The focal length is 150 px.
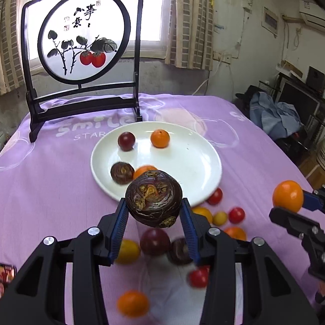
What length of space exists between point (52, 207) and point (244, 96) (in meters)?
1.402

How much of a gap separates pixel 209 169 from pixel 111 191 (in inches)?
7.73

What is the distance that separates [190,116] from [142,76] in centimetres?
71.6

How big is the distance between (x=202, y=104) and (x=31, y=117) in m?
0.607

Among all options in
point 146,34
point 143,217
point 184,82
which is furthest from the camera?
point 184,82

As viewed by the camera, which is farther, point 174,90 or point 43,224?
point 174,90

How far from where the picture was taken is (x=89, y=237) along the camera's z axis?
0.068 m

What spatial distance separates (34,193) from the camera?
0.728 ft

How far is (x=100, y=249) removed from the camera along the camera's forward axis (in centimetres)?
6.5

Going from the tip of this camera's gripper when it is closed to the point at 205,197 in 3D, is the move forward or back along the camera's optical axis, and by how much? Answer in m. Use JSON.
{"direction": "forward", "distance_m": 0.098}

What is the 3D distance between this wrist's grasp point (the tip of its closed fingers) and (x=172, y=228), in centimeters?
11.7

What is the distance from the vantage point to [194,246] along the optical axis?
75 millimetres

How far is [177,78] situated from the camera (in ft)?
3.426

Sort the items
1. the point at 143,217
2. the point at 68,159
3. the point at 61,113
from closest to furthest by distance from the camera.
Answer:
the point at 143,217
the point at 68,159
the point at 61,113

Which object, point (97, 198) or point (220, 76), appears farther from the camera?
point (220, 76)

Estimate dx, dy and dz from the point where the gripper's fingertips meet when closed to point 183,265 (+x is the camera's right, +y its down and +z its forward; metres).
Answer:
(0.040, 0.109, 0.051)

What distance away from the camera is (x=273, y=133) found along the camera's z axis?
0.853 m

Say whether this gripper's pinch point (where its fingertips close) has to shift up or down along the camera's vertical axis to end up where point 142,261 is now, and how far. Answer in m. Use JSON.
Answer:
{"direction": "down", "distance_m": 0.101}

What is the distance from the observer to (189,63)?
0.802 m

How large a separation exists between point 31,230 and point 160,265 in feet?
0.729

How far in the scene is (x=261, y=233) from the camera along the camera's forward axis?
21.9 centimetres

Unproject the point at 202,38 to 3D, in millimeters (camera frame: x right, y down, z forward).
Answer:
(269, -796, 723)

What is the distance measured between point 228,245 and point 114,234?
0.063 metres

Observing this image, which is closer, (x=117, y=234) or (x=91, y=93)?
(x=117, y=234)

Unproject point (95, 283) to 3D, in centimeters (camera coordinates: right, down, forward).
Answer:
(-2.6, 4.8, 4.2)

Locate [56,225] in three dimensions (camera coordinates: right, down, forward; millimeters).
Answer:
(-172, 104, 191)

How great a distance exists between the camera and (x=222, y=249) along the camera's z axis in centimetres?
6.3
